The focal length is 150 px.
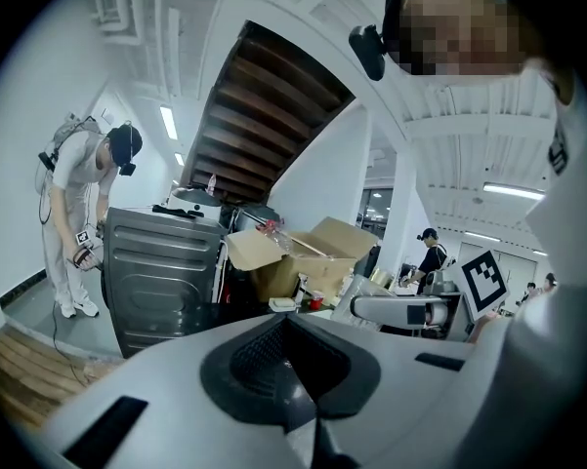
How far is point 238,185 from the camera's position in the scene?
2.451 metres

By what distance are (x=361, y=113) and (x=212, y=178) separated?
1832 mm

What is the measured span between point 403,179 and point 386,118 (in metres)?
0.848

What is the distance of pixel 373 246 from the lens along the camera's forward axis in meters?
0.989

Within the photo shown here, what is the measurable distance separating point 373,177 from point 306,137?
13.357 ft

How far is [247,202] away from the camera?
176.5 cm

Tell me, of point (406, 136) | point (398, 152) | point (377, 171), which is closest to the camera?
point (406, 136)

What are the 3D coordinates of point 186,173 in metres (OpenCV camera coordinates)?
(-1.631, -0.955, 1.857)

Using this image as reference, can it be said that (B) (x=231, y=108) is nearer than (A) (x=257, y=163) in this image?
Yes

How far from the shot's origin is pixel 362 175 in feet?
4.291

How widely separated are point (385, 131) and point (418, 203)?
310.6 cm

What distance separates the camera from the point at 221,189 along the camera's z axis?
2.314m

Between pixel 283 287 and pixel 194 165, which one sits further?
pixel 194 165

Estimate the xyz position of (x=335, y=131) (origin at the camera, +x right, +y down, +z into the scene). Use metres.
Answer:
(0.524, -1.292, 1.590)

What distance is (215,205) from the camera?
4.540ft

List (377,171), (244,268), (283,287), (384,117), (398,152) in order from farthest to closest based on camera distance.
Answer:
(377,171), (398,152), (384,117), (283,287), (244,268)

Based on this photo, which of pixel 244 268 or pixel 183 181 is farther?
pixel 183 181

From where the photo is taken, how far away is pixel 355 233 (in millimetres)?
1148

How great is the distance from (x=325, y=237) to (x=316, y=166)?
101.1 cm

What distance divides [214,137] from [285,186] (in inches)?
48.35

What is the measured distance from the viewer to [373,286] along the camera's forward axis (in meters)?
0.152

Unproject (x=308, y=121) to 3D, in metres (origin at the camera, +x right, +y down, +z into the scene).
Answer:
(0.187, -1.419, 1.584)

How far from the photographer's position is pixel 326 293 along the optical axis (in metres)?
0.839
